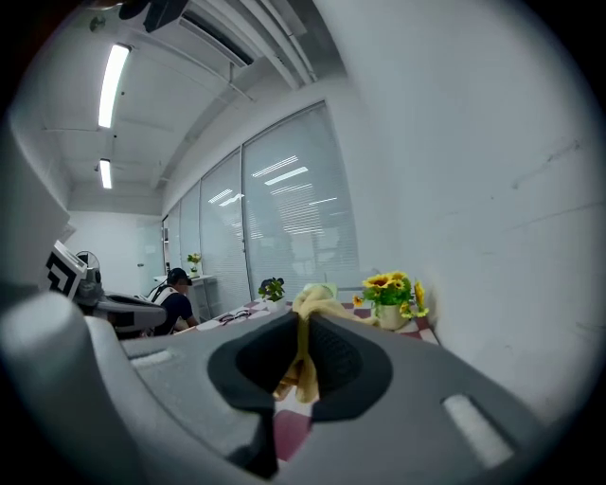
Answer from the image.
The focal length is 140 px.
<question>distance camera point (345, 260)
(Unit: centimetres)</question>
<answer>99 cm</answer>
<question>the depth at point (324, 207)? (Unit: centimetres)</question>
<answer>106 cm</answer>
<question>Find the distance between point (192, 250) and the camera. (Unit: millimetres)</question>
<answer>2057 mm</answer>
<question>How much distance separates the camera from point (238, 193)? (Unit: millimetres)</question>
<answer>1493 mm</answer>
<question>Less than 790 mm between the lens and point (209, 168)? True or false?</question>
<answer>false</answer>
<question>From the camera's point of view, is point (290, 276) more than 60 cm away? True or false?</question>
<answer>true</answer>
